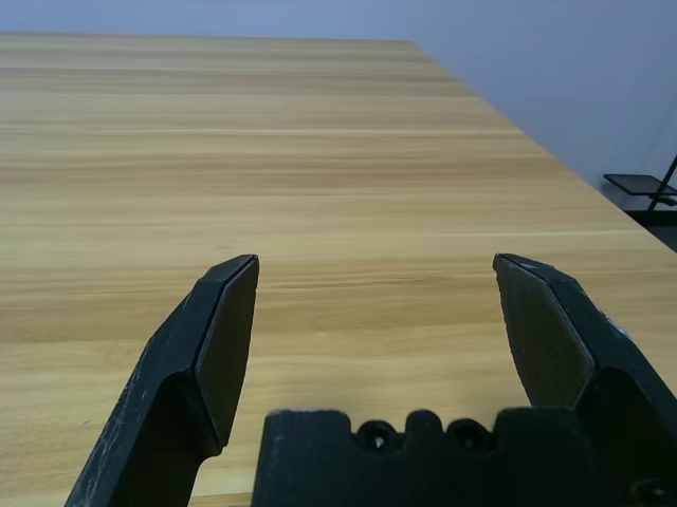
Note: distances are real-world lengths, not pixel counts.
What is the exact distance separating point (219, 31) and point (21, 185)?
22.22 inches

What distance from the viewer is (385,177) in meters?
0.364

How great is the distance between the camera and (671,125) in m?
1.070

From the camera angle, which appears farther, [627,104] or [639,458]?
[627,104]

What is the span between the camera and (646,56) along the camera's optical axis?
94.1cm

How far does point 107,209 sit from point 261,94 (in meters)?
0.323

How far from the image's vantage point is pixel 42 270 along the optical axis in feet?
0.779

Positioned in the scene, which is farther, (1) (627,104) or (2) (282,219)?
(1) (627,104)

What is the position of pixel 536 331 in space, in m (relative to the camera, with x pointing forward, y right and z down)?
(0.098, 0.048, 0.019)

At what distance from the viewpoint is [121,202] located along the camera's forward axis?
30.9 centimetres

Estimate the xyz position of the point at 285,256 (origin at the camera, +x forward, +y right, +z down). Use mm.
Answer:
(260, -30, 2)

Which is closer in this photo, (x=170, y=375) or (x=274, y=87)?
(x=170, y=375)

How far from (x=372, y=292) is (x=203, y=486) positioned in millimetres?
128

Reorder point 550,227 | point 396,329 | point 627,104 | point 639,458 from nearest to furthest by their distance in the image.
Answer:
point 639,458, point 396,329, point 550,227, point 627,104

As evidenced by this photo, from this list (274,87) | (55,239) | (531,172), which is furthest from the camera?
(274,87)

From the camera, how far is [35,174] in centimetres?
34.1

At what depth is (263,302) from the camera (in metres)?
0.225

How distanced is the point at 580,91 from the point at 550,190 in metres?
0.787

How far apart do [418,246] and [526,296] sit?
17.3 centimetres

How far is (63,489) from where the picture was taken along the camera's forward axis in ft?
0.467

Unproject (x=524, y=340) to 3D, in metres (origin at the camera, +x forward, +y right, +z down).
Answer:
(0.105, 0.048, 0.022)

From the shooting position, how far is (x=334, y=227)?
29.1cm

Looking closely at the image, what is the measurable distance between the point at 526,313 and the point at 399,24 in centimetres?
84.8
